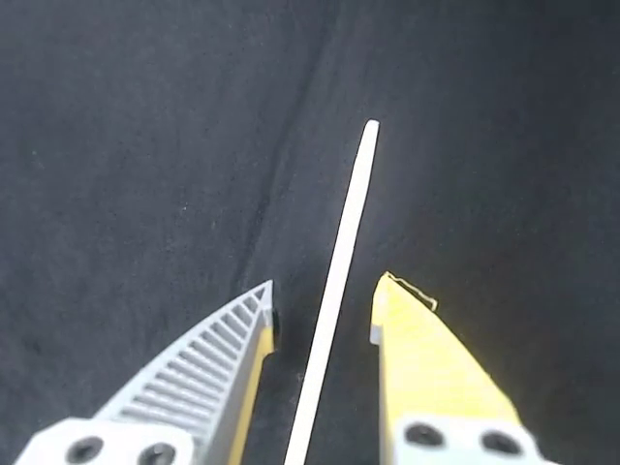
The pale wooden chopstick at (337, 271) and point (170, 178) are 2.5 in apart.
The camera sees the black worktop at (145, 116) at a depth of 5.8 in.
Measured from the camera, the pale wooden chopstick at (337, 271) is 5.9 in away.
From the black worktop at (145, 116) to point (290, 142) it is 1.9 in.
